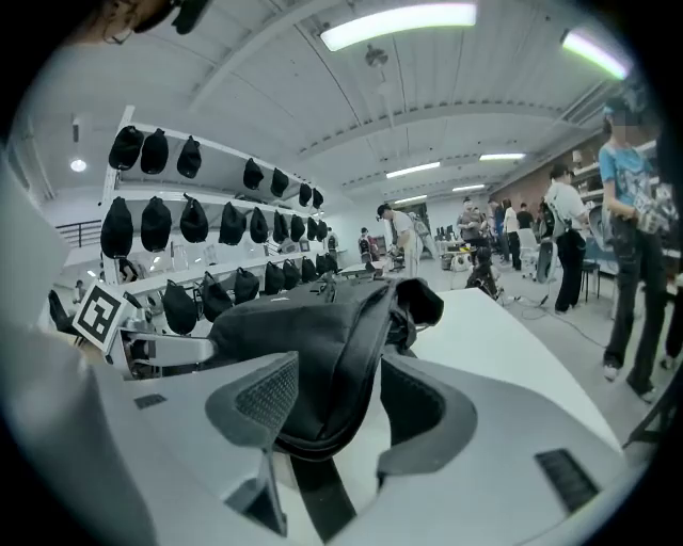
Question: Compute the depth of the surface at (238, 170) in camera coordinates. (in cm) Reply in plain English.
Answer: Relative to the camera, the surface at (238, 170) sits at a depth of 110.4 cm.

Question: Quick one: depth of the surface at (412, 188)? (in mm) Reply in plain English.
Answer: Relative to the camera, the surface at (412, 188) sits at a depth of 4590 mm.

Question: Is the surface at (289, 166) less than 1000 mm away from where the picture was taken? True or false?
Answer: false

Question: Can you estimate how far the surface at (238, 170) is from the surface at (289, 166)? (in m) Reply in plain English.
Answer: The distance separating the surface at (289, 166) and the surface at (238, 170) is roughly 1.869 m.

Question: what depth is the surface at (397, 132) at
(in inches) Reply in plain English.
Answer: The surface at (397, 132) sits 87.8 in from the camera.

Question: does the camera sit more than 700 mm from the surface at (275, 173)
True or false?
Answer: true

